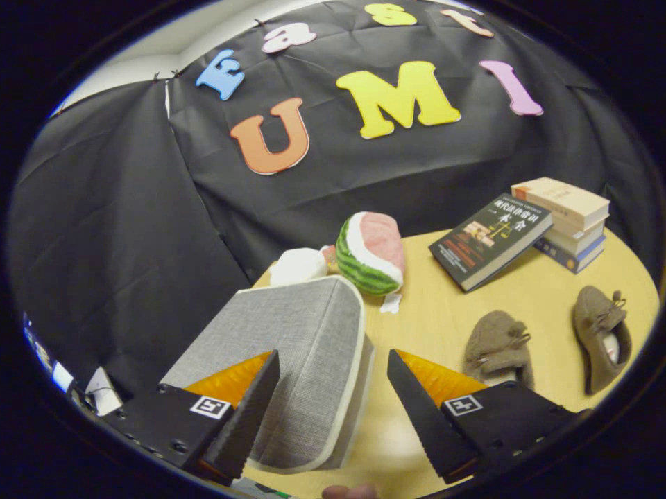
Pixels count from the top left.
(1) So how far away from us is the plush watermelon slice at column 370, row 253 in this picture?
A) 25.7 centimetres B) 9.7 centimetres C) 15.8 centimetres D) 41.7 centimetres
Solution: D) 41.7 centimetres
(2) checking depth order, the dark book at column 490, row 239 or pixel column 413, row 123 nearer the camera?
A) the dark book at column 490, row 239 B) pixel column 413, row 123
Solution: A) the dark book at column 490, row 239
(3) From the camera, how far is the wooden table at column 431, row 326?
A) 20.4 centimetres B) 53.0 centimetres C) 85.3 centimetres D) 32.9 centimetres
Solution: D) 32.9 centimetres
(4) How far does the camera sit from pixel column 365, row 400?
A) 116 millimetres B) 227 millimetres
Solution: B) 227 millimetres
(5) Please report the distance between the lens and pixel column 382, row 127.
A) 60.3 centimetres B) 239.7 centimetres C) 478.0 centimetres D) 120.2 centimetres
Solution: A) 60.3 centimetres
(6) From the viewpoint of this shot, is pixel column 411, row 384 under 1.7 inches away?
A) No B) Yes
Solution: A) No
